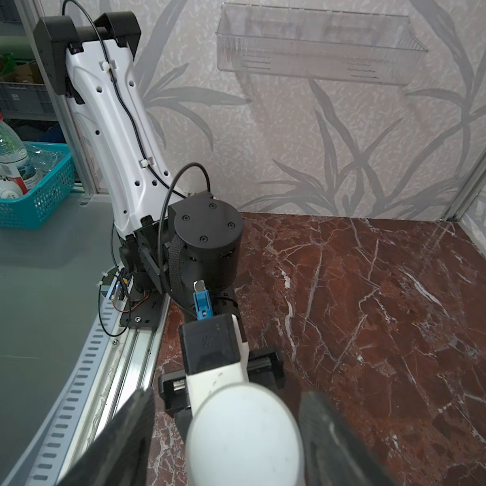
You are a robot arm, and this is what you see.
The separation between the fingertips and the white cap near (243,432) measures 1 cm.
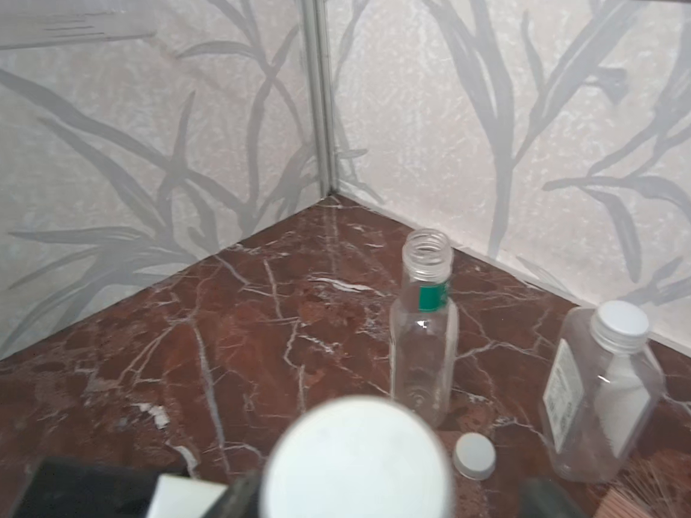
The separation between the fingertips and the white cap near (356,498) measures 2 cm.
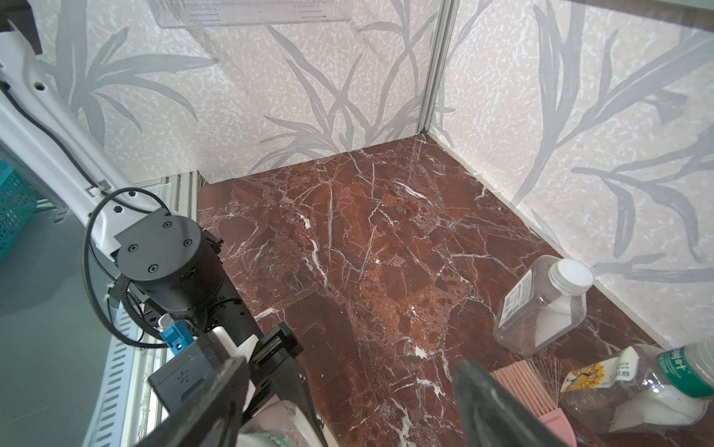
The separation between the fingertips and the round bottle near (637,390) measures 38 cm.
